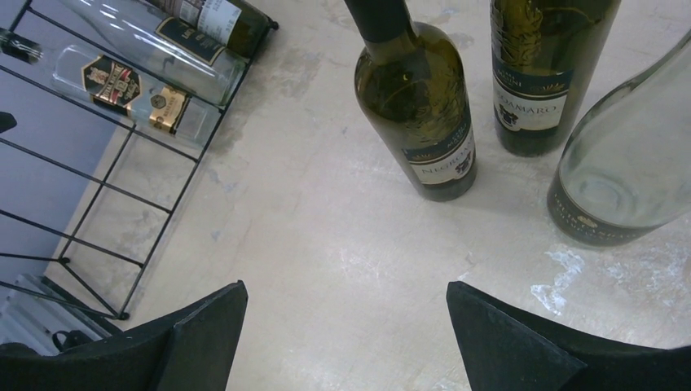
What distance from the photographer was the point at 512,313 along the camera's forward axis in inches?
3.93

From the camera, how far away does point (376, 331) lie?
1.248ft

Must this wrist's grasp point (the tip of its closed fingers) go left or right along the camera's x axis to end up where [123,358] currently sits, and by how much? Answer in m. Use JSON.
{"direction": "left", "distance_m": 0.041}

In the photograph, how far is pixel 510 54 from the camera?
241mm

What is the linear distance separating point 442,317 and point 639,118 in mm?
250

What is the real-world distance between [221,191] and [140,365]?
1.557ft

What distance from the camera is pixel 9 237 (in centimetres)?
60.0

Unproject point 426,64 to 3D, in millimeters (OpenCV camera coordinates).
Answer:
(44, -80, 208)

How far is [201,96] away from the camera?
20.47 inches

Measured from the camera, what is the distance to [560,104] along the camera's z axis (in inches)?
10.84

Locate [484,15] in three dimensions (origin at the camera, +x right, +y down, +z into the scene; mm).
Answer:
(167, -231, 441)

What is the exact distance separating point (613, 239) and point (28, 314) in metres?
0.841

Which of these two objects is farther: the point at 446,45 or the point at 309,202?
the point at 309,202

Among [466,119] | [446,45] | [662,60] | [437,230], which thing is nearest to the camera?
[662,60]

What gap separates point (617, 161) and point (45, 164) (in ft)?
2.650

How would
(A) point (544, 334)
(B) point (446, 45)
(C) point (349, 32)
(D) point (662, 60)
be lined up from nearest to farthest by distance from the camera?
1. (A) point (544, 334)
2. (D) point (662, 60)
3. (B) point (446, 45)
4. (C) point (349, 32)

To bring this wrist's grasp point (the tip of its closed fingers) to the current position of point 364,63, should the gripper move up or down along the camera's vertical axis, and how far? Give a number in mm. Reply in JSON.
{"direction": "up", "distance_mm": 122}

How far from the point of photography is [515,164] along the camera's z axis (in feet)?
1.233

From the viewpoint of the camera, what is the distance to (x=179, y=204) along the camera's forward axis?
0.544m

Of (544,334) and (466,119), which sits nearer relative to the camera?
(544,334)

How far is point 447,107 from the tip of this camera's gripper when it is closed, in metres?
0.143

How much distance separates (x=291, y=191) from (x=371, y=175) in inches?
4.43

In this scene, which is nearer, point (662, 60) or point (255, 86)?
point (662, 60)

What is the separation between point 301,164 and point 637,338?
398mm

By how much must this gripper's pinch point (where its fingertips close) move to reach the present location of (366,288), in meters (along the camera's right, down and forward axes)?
(0.019, 0.064, 0.252)

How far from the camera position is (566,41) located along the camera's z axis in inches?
8.53

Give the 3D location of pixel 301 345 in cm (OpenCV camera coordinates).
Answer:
(-5.7, 16.9, 40.7)
